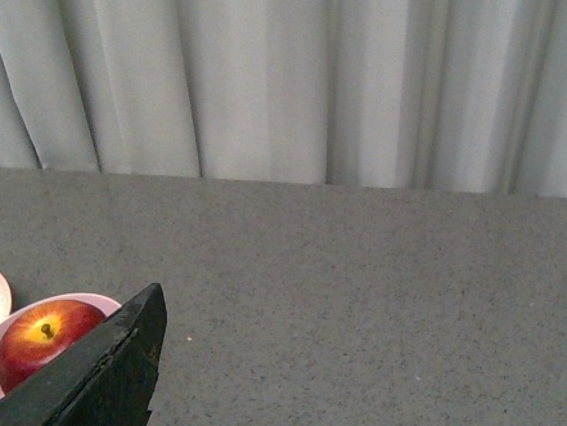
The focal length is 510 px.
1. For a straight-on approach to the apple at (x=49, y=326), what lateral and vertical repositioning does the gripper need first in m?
left 0.197, then down 0.192
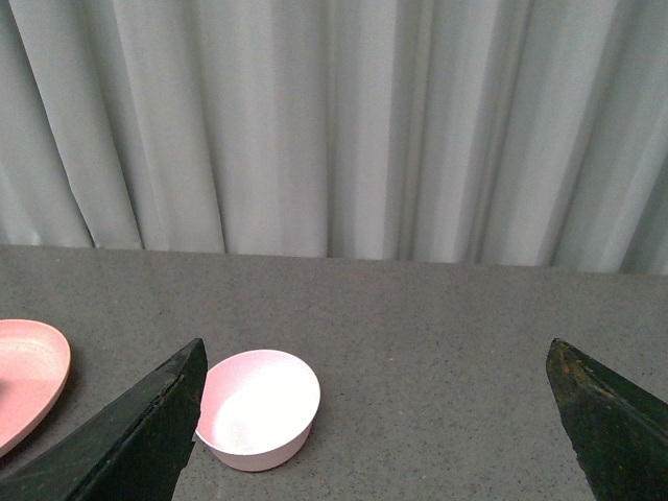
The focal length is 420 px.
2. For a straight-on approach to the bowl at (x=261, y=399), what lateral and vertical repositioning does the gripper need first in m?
left 0.087, then down 0.284
